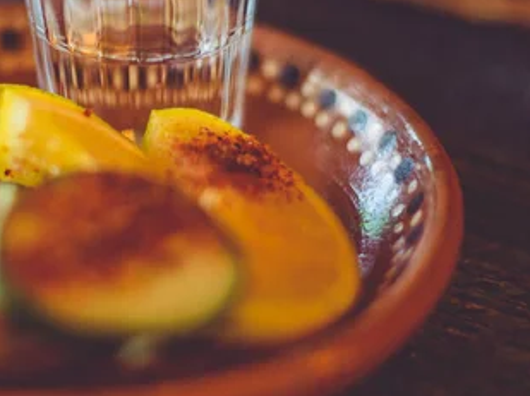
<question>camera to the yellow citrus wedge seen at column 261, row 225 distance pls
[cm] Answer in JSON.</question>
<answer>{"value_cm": 28.8}</answer>
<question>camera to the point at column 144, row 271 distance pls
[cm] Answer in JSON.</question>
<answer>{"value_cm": 26.1}</answer>
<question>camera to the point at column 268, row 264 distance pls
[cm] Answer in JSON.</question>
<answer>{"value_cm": 28.1}</answer>
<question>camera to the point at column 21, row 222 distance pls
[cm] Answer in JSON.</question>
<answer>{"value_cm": 26.5}</answer>
